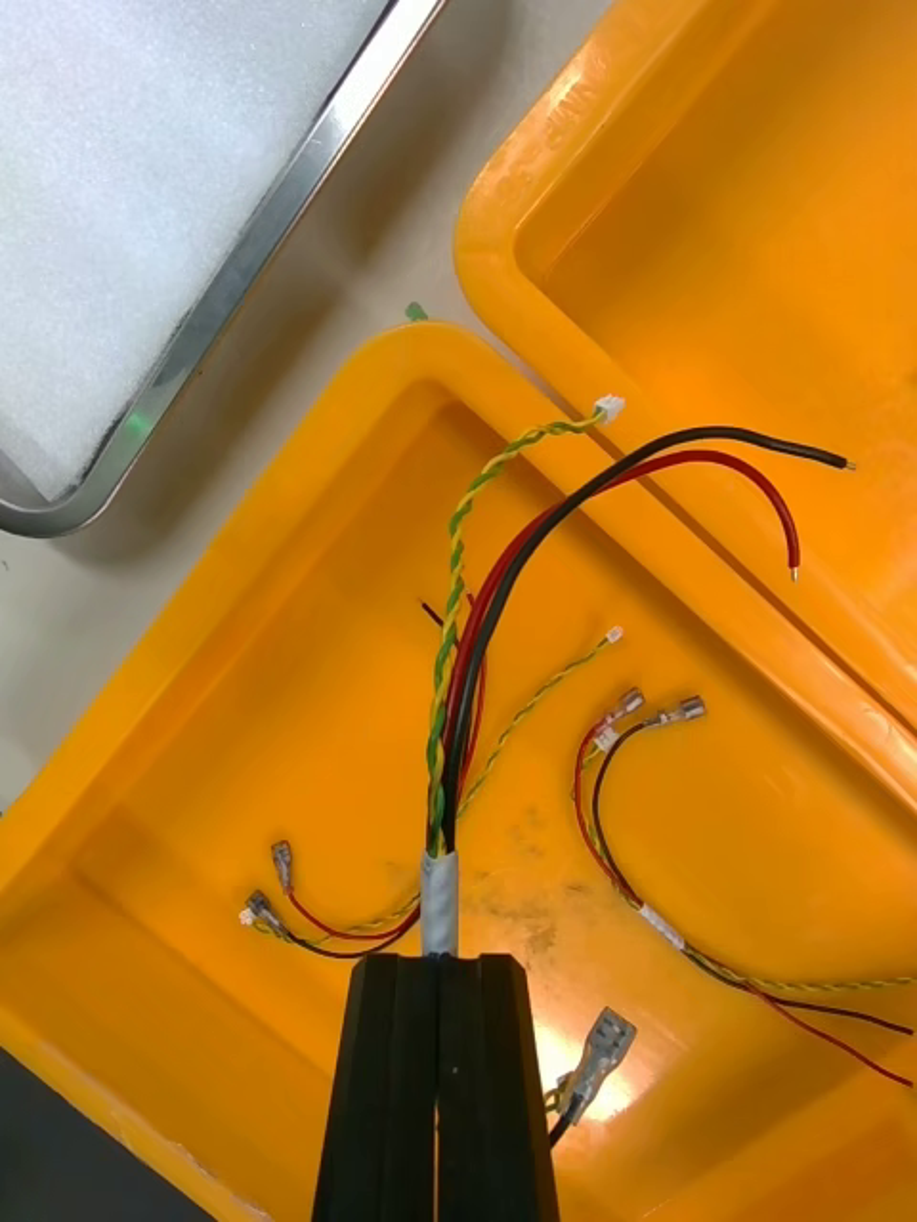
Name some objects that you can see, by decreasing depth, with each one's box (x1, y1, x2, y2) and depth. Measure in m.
1. orange plastic tray: [0, 325, 917, 1222]; 0.295 m
2. metal tray: [0, 0, 447, 538]; 0.245 m
3. orange plastic tray: [457, 0, 917, 726]; 0.234 m

